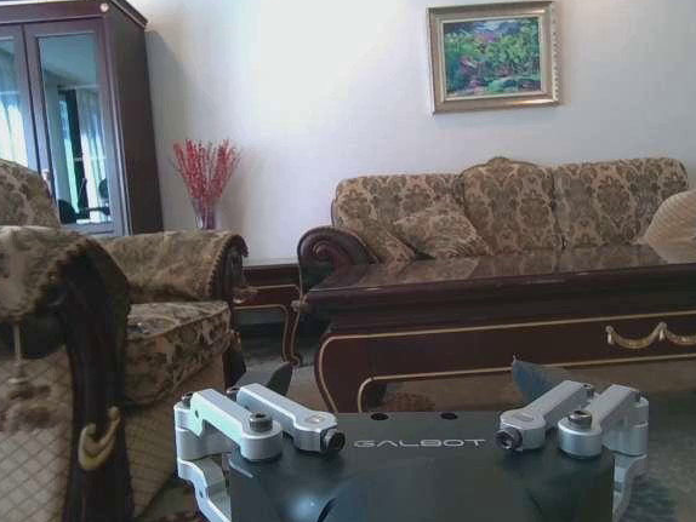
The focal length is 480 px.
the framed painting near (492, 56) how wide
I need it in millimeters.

Something like 806 millimeters.

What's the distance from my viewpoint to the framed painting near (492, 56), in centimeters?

It's about 296.8 centimeters away.

